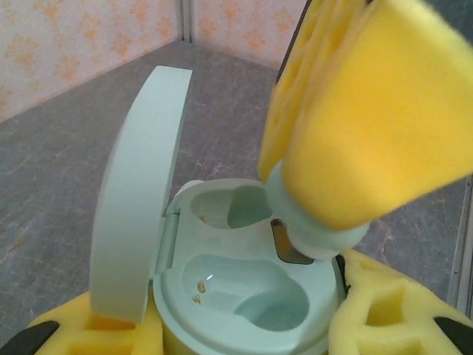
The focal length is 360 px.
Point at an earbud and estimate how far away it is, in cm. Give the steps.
Position in the image: (305, 233)
Edges: (266, 190), (351, 248)
Apparent span = √((351 − 266)² + (248 − 190)²) = 103 px
Actual span ≈ 1.9 cm
Distance = focal length × actual span / apparent span = 360 × 1.9 / 103 = 6.6 cm
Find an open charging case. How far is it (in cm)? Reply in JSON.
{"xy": [228, 293], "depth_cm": 7.2}
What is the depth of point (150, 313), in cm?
6.5
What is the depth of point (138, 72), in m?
0.782
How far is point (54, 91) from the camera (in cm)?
69.7
